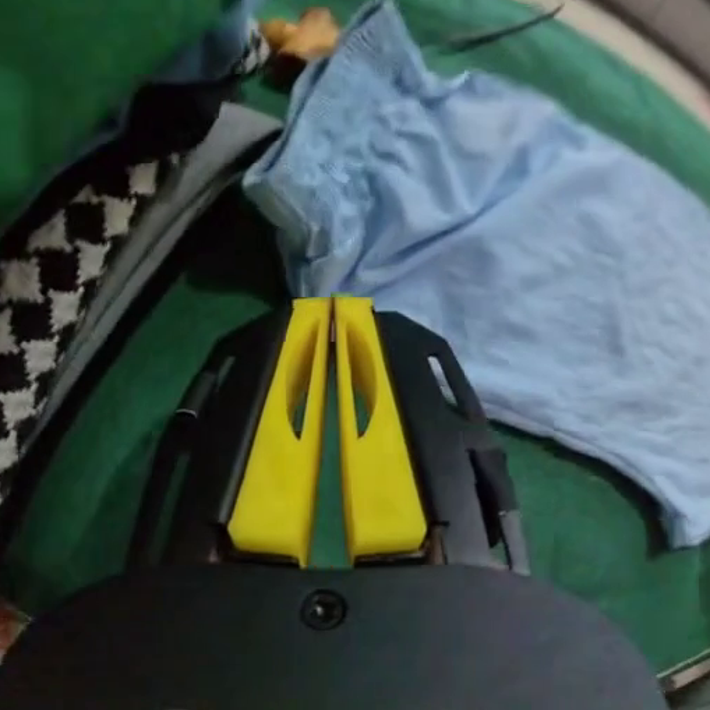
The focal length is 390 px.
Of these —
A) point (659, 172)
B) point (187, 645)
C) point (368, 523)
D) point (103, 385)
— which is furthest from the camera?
point (659, 172)

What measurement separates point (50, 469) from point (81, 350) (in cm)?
10.3

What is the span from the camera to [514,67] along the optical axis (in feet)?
1.326

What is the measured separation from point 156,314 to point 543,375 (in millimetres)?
293

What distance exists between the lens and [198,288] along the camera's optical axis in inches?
10.53

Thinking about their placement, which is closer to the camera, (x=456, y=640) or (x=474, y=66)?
(x=456, y=640)

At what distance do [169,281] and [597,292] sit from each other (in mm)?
364

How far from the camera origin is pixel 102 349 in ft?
0.804

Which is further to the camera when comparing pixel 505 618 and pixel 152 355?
pixel 152 355

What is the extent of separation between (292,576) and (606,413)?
322mm

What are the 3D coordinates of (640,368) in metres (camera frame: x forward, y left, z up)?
(0.308, -0.263, -0.020)

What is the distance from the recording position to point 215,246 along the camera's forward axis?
0.899 feet

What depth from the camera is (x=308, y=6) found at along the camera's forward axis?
0.360 meters

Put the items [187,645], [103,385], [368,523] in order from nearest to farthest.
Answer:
[187,645] < [368,523] < [103,385]

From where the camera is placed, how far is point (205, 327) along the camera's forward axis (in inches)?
10.40

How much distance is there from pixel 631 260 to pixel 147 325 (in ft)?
1.468

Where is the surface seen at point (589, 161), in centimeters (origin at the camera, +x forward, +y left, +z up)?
(33.8, -25.1, 19.5)

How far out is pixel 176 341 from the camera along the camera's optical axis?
0.849 feet

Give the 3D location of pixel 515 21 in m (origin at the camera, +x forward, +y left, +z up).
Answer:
(0.403, -0.240, 0.465)

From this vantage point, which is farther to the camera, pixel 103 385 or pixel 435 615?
pixel 103 385

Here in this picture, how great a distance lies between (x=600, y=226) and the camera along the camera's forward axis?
33.4 cm

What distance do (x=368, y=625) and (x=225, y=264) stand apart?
10.52 inches

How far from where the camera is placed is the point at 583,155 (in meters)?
0.338
